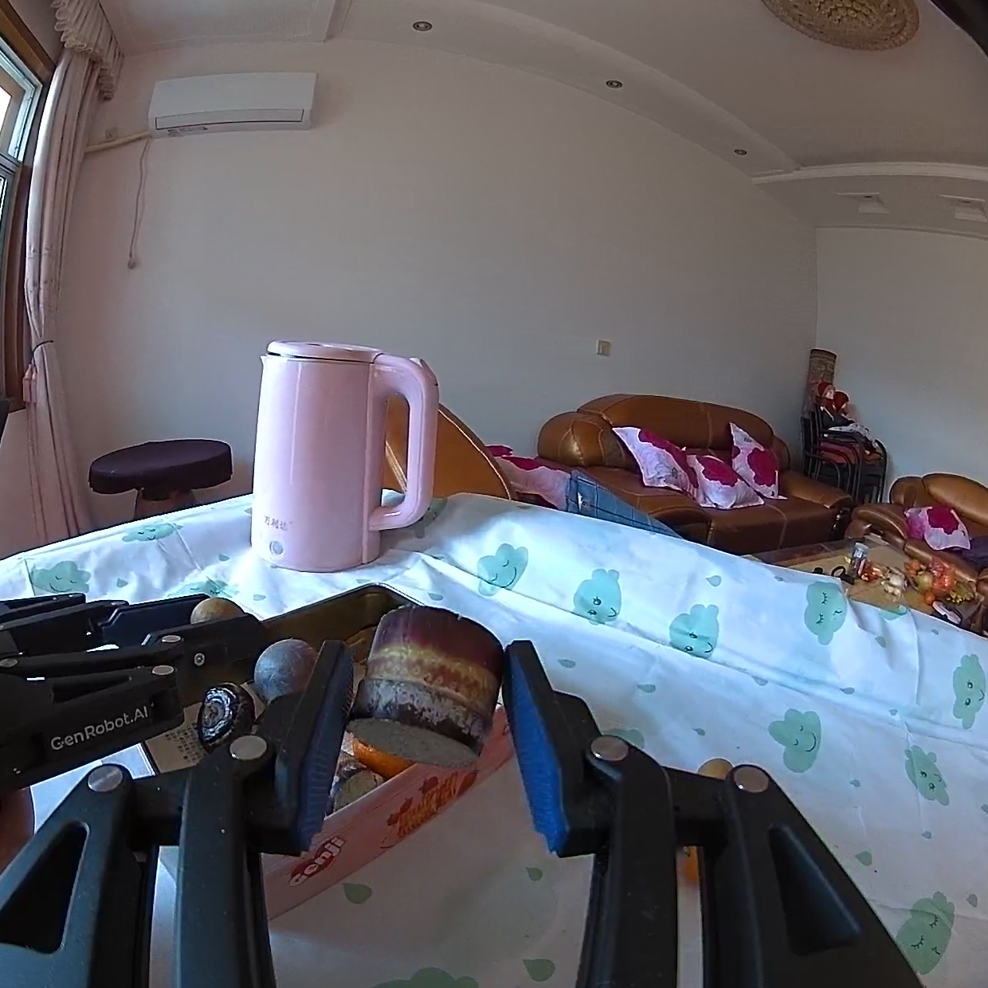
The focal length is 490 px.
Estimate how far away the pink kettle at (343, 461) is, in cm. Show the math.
Real size ≈ 21.4 cm
Edge pixels: (336, 570), (352, 345)
Apparent size = sqrt((352 - 336)^2 + (570 - 345)^2) = 226 px
Distance from the camera = focal length * real size / apparent size = 490 * 21.4 / 226 = 46.4 cm
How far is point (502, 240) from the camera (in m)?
2.221
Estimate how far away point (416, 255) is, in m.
2.136
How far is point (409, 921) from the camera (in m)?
0.154
